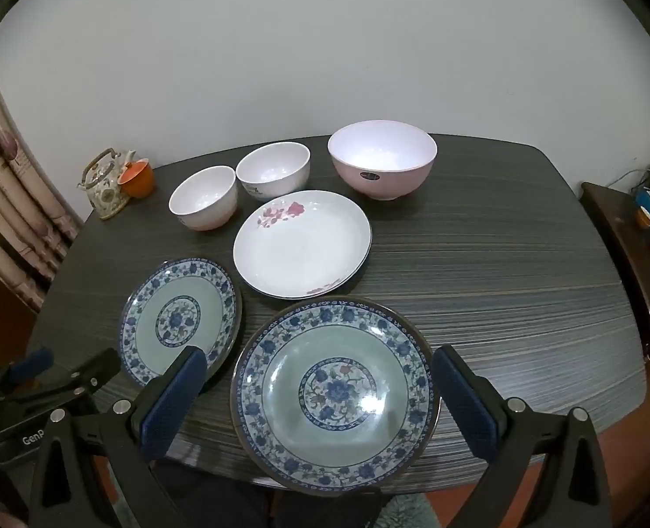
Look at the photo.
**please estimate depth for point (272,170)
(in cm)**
I'd say 41.6 cm.

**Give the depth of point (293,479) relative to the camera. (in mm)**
Roughly 173 mm from the viewpoint.

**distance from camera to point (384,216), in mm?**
Maybe 359 mm.

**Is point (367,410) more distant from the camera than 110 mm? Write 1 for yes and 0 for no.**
1

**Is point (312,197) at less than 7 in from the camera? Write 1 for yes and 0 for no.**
0

